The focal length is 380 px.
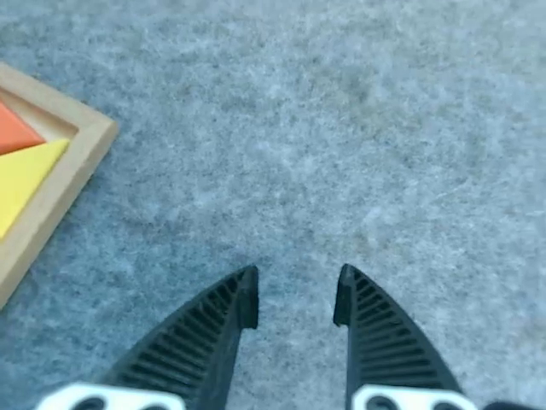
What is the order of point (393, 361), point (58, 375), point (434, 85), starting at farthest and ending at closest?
point (434, 85) → point (58, 375) → point (393, 361)

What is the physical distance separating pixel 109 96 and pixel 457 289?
156mm

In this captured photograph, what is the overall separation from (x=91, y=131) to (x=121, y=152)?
1.3 cm

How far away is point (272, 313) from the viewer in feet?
0.459

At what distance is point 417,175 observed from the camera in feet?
0.497

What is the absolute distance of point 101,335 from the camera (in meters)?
0.137

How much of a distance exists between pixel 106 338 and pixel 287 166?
91mm

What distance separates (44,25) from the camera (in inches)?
6.54

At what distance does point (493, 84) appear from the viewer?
6.32 inches

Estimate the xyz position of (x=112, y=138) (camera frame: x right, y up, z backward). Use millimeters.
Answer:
(-66, 26, -150)

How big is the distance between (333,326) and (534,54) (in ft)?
0.467

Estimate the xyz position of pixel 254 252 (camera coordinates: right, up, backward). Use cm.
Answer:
(-1.0, -1.8, -14.5)

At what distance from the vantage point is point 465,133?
0.155 meters

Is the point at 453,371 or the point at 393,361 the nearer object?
the point at 393,361

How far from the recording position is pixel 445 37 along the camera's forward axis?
0.166m

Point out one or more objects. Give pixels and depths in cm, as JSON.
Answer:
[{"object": "tray", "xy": [81, 149], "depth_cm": 14.4}]

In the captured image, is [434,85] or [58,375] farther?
[434,85]

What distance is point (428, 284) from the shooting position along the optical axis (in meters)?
0.143
